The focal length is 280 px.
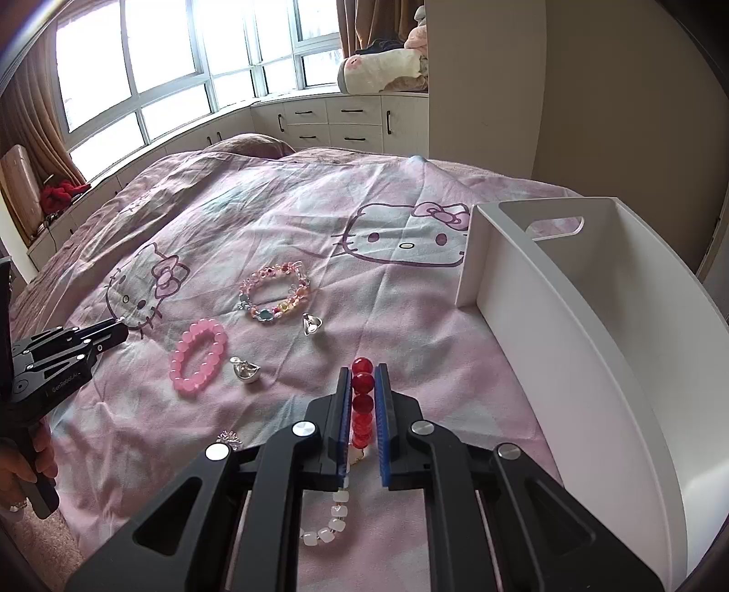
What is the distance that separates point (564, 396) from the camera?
124 millimetres

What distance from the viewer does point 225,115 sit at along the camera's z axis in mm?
1417

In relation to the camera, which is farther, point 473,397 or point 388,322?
point 388,322

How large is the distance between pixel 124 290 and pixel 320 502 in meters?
0.368

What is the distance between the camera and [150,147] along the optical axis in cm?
116.0

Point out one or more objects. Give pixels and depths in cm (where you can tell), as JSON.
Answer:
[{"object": "white box", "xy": [570, 292], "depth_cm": 11.0}, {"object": "red bracelet", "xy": [362, 396]}]

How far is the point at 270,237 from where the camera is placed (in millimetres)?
339

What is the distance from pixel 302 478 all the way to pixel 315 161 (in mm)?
546

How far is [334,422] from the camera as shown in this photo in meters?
0.080

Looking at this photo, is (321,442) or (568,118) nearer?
(321,442)

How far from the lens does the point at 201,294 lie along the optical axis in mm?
287

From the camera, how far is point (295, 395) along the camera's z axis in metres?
0.204

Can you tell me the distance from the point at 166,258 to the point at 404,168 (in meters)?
0.390

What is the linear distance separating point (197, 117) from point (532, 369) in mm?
2743

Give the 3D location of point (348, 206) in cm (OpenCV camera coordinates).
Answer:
(-2.1, -12.8, 35.8)

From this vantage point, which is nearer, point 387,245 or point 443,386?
point 443,386

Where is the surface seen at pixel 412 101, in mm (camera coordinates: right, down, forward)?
(219, -925, 1034)

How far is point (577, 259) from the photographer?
22.0 cm
